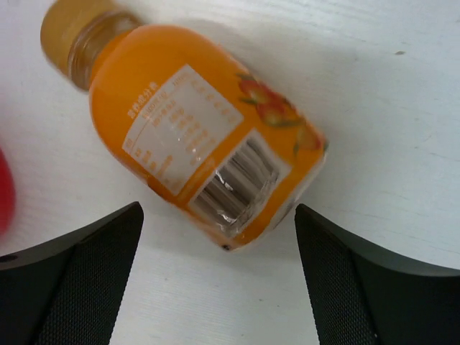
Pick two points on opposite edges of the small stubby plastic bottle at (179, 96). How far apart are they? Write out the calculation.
True size ≈ 5.8 cm
Edge pixels: (123, 164), (220, 48)
Apparent size = √((220 - 123)² + (164 - 48)²) = 151 px
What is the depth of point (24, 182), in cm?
19.2
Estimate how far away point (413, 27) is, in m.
0.12
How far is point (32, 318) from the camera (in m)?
0.07
